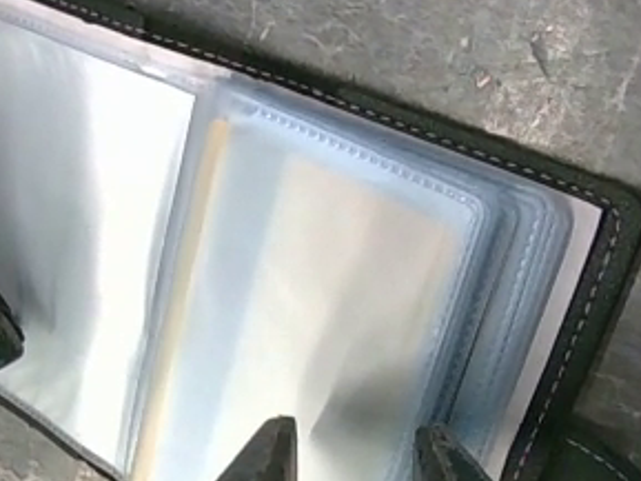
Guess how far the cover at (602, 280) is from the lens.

13.8cm

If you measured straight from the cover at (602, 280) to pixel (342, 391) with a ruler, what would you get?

4.9cm

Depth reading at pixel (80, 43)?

18.3cm

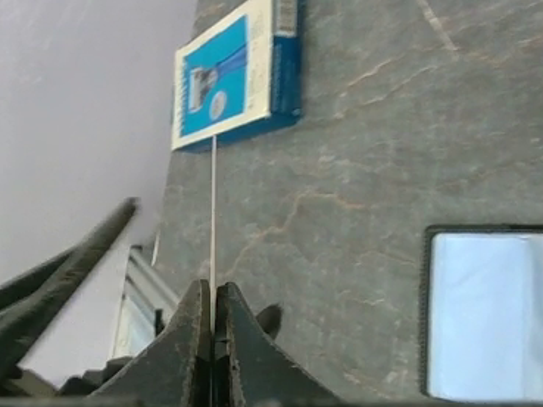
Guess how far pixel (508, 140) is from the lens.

32.8cm

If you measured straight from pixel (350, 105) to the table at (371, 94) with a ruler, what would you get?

2.1cm

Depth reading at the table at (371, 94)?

42.0cm

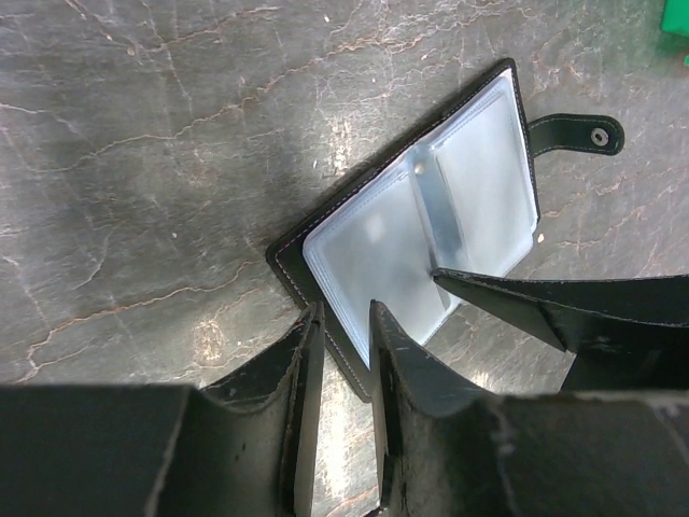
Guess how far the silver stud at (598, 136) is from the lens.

21.5cm

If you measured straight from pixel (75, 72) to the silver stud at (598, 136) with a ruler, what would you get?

22.6cm

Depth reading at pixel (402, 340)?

10.7cm

